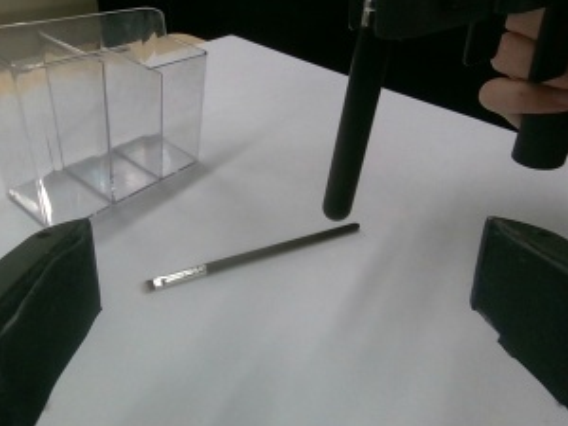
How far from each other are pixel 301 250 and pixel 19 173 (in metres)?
0.173

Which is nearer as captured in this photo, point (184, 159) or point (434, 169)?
point (184, 159)

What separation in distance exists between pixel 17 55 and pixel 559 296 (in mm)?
260

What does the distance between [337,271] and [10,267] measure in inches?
8.19

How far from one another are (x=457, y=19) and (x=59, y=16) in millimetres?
1659

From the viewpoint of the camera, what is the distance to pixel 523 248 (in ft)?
0.272

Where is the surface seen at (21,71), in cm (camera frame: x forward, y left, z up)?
(17.1, 11.7, 6.3)

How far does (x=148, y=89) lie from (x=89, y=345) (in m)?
0.145

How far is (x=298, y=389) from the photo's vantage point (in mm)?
190

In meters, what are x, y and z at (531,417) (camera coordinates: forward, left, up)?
(0.206, -0.115, -0.096)

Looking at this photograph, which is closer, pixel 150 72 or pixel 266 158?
pixel 150 72

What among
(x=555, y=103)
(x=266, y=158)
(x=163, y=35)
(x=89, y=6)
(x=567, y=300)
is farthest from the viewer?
(x=89, y=6)

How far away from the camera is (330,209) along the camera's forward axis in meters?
0.165

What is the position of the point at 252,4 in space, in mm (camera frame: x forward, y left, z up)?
(943, 74, 483)

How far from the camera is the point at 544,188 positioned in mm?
393

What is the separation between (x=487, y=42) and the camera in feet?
0.624

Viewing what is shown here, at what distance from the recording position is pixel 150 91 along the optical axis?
0.776 feet

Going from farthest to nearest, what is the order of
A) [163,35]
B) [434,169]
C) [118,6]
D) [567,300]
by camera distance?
[118,6] > [434,169] > [163,35] > [567,300]

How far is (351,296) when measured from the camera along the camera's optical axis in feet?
0.793

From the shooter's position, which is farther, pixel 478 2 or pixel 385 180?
pixel 385 180

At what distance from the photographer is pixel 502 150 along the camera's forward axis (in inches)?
17.33

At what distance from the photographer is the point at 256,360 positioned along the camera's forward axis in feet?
0.644

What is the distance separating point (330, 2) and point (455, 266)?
70.8cm
